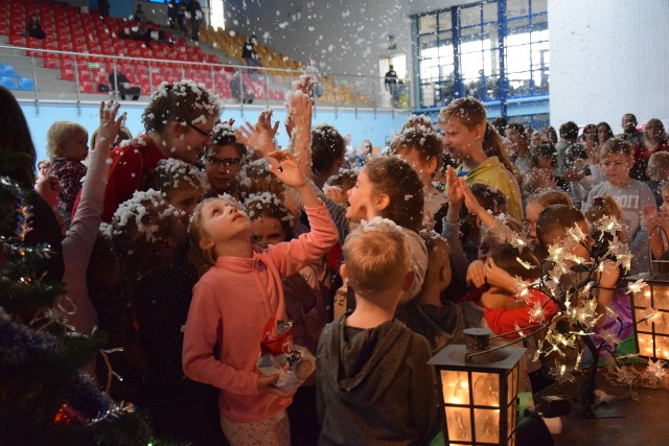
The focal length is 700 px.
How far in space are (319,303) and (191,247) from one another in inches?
19.9

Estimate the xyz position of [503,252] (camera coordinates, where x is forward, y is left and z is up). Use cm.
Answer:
(218, -52, -9)

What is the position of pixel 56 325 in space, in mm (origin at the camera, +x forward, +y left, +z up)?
(1149, 455, -168)

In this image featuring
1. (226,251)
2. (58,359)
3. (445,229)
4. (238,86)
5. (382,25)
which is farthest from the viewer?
(382,25)

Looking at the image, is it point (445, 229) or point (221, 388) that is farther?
point (445, 229)

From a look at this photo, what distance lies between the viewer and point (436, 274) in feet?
6.98

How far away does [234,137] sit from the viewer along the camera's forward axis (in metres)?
2.68

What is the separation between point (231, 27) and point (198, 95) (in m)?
16.0

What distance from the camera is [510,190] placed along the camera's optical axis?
3082 mm

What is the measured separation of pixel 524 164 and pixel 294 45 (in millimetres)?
12922

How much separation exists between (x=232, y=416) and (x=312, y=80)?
1296mm

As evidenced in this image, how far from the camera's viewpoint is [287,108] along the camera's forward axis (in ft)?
8.64

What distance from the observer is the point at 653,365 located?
1.96m

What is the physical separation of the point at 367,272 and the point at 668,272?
0.91m

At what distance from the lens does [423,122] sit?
3342mm

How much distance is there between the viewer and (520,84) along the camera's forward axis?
55.8ft

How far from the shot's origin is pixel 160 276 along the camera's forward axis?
2105mm

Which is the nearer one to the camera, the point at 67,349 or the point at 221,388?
the point at 67,349

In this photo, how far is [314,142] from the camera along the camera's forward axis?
3.04 m

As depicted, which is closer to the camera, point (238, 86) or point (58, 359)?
point (58, 359)

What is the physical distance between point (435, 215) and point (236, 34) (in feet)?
51.0

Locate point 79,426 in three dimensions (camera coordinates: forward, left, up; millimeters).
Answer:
(1030, 374, -299)

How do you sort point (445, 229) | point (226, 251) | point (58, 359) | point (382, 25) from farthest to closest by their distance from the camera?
point (382, 25), point (445, 229), point (226, 251), point (58, 359)
